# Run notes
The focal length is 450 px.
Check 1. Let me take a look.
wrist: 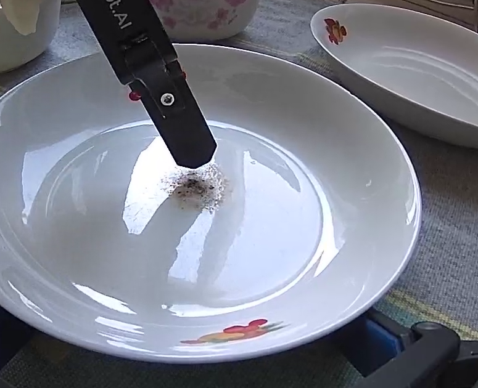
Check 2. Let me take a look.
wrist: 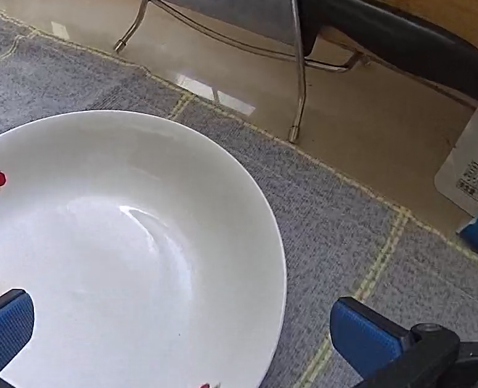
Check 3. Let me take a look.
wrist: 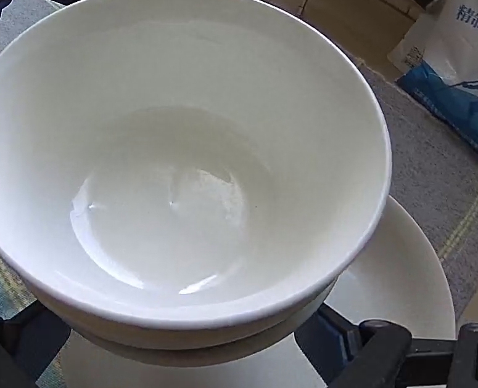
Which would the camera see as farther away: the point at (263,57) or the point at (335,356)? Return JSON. {"value": "point at (263,57)"}
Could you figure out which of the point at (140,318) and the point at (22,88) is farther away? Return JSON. {"value": "point at (22,88)"}
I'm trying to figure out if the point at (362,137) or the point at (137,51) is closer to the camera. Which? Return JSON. {"value": "point at (362,137)"}
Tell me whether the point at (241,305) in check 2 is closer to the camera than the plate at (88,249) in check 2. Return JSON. {"value": true}
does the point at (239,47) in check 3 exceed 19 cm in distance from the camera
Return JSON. {"value": false}
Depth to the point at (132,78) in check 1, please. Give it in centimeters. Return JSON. {"value_cm": 13.8}
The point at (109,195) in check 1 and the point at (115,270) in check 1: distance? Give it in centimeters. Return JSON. {"value_cm": 3.5}
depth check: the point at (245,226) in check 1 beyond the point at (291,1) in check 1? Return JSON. {"value": false}
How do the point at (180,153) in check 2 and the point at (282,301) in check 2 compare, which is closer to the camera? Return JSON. {"value": "point at (282,301) in check 2"}
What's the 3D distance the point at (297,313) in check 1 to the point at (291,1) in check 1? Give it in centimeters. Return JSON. {"value_cm": 35.4}
